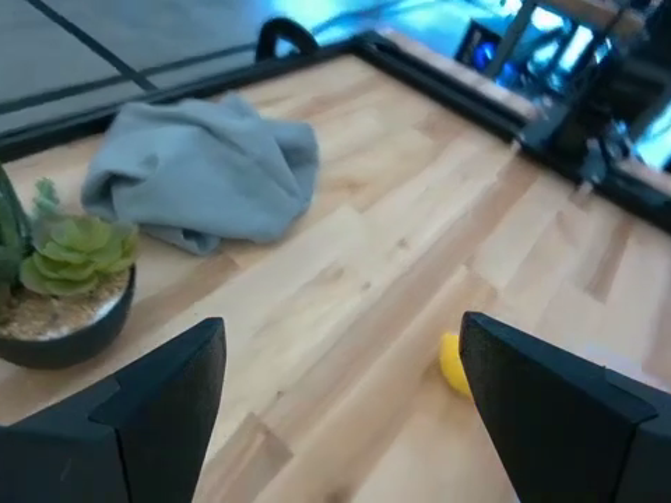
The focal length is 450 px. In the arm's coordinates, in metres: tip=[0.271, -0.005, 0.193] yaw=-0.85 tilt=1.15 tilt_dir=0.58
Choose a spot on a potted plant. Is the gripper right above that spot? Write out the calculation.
Potted plant: at (24, 273)
Where the gripper would land: below the image
Offset right in the image ≈ -0.132 m
Offset up in the image ≈ 0.108 m
Image right, in the arm's axes = (cos(yaw), sin(yaw)) = (cos(-0.85), sin(-0.85)) = (0.660, -0.751)
Image up, in the arm's axes = (-sin(yaw), cos(yaw)) = (0.751, 0.660)
Move = offset right * image right + offset up * image up = -0.132 * (0.660, -0.751) + 0.108 * (0.751, 0.660) = (-0.006, 0.170) m
Goal = tip + move = (0.271, -0.005) + (-0.006, 0.170) = (0.265, 0.165) m
Distance to move = sqrt((-0.006)^2 + 0.170^2) = 0.170 m
Lined up (within 0.02 m)? 0.170 >= 0.02, so no
